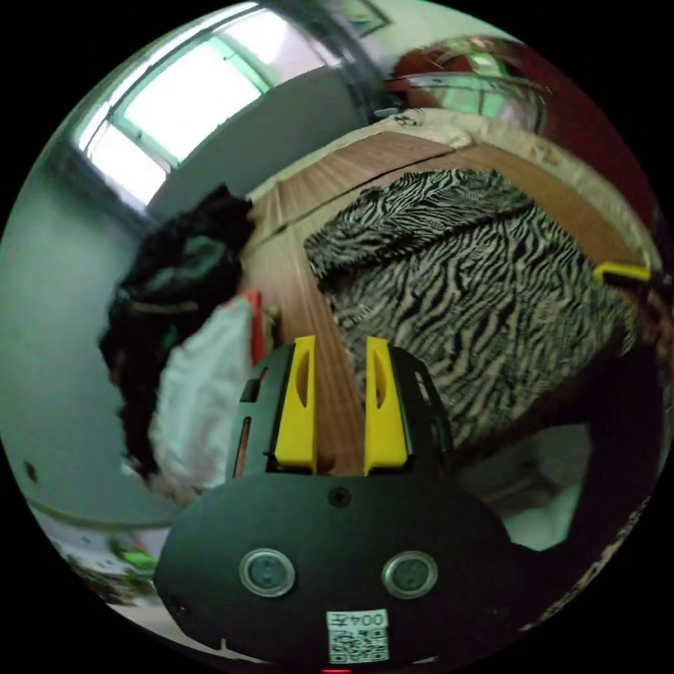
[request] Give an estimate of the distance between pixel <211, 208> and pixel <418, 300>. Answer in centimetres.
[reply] 135.7
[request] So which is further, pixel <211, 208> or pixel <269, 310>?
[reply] pixel <211, 208>
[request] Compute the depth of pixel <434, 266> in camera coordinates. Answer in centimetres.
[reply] 47.0
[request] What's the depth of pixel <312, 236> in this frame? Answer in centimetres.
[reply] 68.0
